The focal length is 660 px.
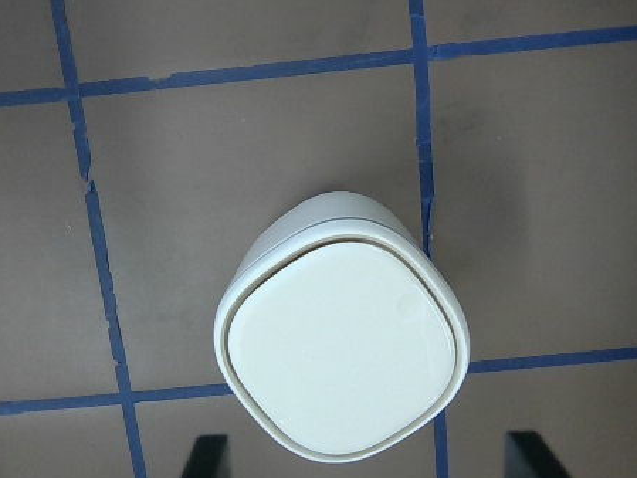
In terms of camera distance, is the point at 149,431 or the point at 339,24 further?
the point at 149,431

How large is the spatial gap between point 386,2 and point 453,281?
207mm

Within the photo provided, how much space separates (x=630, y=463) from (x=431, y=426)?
164mm

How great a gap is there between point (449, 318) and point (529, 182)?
164mm

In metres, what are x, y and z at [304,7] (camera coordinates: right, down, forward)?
(-0.010, -0.157, 0.441)

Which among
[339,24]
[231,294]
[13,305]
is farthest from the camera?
[13,305]

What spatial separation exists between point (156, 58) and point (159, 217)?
0.372 feet

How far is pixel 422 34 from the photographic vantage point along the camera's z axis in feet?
1.46

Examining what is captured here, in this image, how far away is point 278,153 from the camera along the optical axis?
468 mm

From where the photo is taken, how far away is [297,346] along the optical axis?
35.8 centimetres

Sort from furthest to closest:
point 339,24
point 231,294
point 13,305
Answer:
point 13,305, point 339,24, point 231,294

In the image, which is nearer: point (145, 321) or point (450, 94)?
point (450, 94)

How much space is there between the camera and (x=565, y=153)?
0.47 m

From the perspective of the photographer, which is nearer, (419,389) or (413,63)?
(419,389)

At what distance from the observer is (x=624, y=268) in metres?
0.49

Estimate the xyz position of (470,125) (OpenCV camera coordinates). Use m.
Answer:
(0.107, -0.080, 0.461)

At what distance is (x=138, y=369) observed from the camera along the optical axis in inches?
20.25

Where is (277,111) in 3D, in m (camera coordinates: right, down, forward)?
(-0.029, -0.090, 0.460)

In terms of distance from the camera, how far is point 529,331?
1.645ft

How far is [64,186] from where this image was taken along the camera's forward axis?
47.6 centimetres

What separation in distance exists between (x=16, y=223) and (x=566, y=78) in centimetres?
40.9

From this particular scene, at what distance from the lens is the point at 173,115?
462 mm

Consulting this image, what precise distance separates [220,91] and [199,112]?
0.02 m
